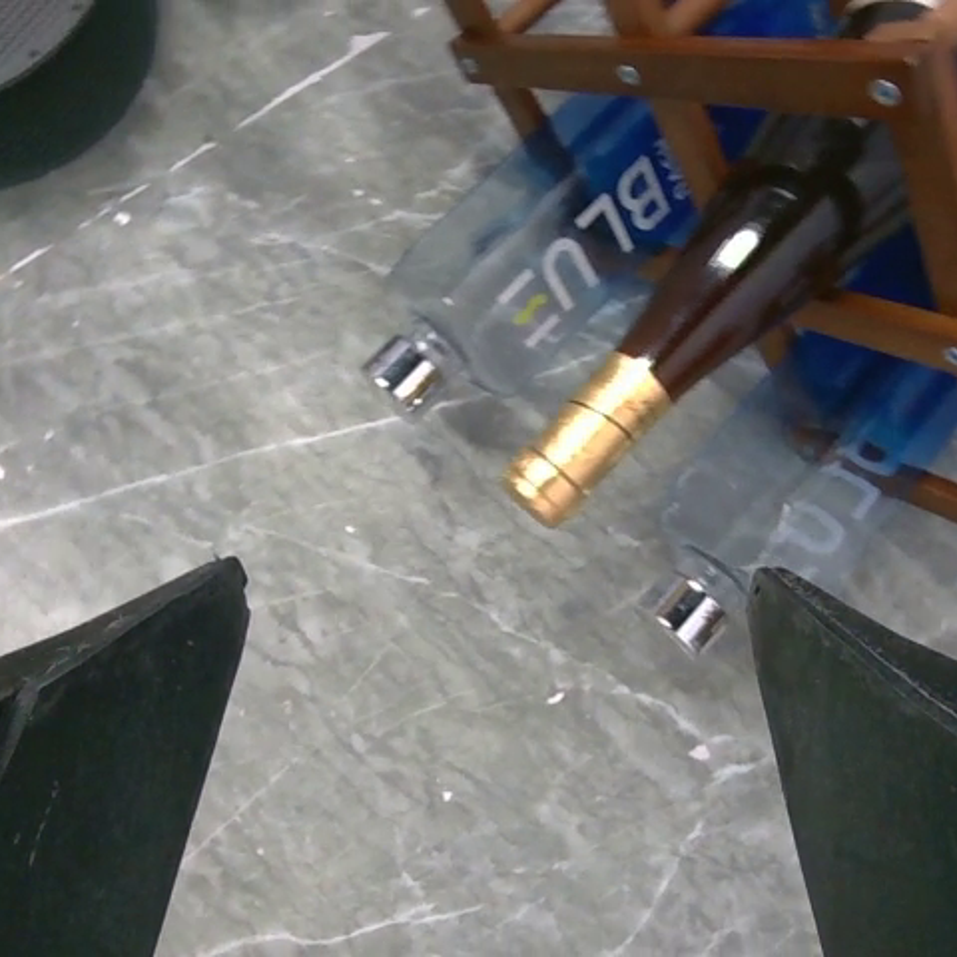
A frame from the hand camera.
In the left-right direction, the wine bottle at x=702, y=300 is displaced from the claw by 2.6 inches right.
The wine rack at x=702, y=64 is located 8.4 inches from the end effector's fingertips.
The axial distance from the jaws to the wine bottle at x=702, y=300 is 6.4 inches.
